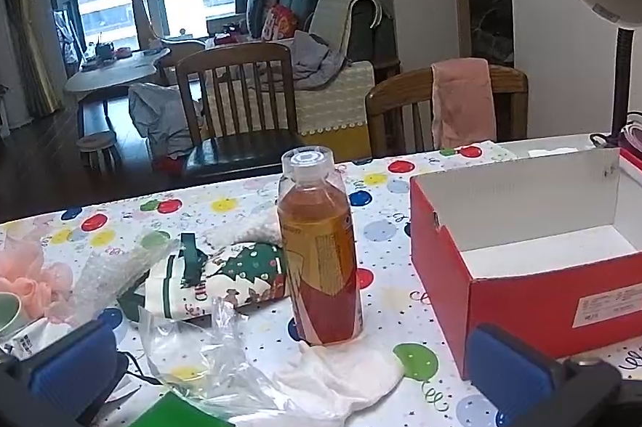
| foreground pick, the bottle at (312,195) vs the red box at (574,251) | the bottle |
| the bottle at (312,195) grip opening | 6cm |
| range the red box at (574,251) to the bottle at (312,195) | 33cm |
